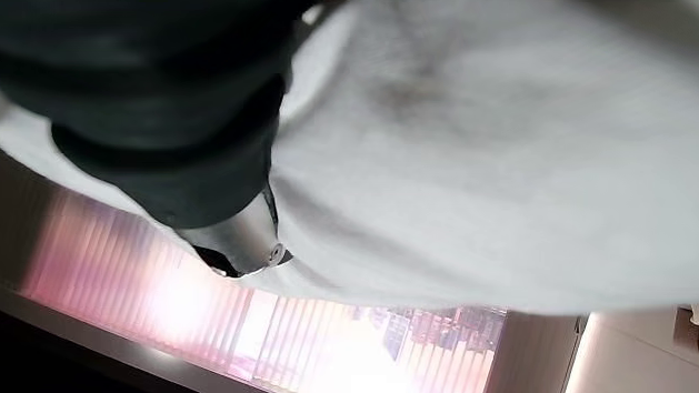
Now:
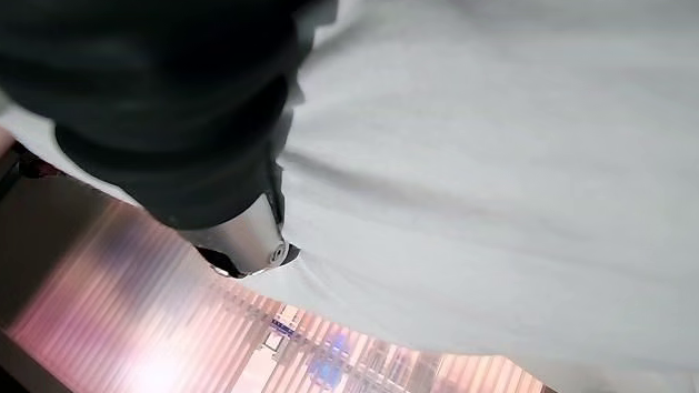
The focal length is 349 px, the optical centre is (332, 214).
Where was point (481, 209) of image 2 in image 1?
[461, 179]
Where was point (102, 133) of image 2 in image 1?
on the gripper
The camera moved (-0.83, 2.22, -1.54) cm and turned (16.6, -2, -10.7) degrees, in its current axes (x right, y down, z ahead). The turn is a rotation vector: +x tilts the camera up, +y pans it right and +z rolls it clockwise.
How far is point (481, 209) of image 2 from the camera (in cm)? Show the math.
Same point in image 1: (461, 179)
Lens distortion: small
With the camera's turn undone = (461, 179) rotated by (-16.6, 2, 10.7) degrees = (473, 308)
Parallax in y = 308 - 209 = 99 px
Pixels from centre = 308 - 214 = 94 px
Depth = (focal length * move down - pixels from centre * move ahead) / parallax = (349 * 2.22 - 94 * (-1.54)) / 99 = (774.78 - (-144.76)) / 99 = 919.54 / 99 = 9.3 cm
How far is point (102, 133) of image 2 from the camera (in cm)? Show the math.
Same point in image 1: it moves with the camera, so can't triangulate
Estimated depth ~ 7.8 cm
